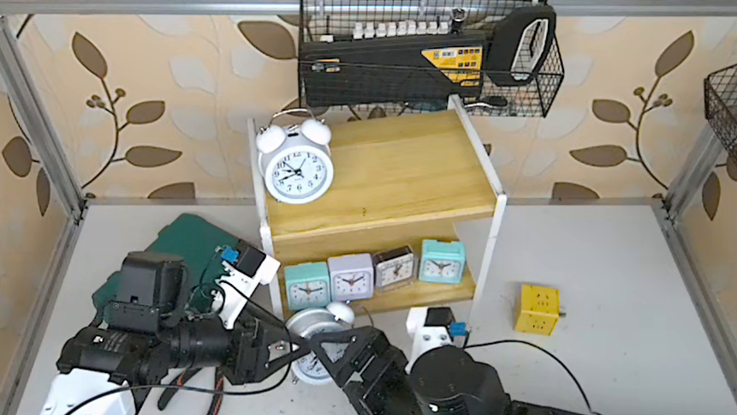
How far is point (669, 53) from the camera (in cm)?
101.4
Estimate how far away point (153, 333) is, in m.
0.61
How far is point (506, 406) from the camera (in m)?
0.55
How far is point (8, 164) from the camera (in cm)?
104.5
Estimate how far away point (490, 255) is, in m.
0.82
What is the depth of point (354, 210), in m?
0.76
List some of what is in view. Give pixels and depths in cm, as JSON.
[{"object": "clear square alarm clock", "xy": [393, 269], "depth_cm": 87.6}, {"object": "yellow cube box", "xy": [538, 306], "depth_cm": 101.0}]
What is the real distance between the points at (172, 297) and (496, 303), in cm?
62.4
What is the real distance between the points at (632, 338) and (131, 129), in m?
0.94
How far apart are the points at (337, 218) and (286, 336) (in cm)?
15.6
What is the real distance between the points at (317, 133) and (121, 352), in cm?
31.9
